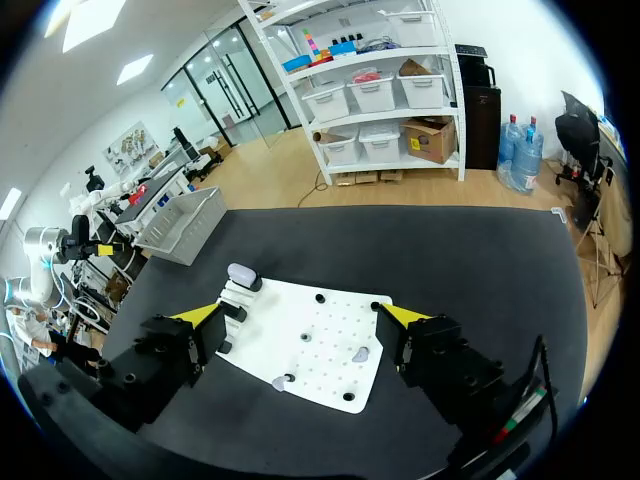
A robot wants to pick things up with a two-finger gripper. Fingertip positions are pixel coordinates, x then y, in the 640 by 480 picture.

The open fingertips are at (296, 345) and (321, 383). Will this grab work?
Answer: No

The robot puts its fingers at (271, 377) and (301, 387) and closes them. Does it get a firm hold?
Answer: Yes

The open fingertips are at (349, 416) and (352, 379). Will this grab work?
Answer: No

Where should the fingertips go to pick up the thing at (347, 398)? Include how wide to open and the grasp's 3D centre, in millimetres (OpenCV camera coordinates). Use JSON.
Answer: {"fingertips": [[342, 408], [355, 385]], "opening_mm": 33, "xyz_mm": [48, 188, 185]}

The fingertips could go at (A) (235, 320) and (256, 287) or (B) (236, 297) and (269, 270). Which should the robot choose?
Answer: B

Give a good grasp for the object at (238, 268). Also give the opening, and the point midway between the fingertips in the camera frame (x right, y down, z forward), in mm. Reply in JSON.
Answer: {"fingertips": [[239, 297], [254, 264]], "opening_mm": 68, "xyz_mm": [-104, 81, 346]}

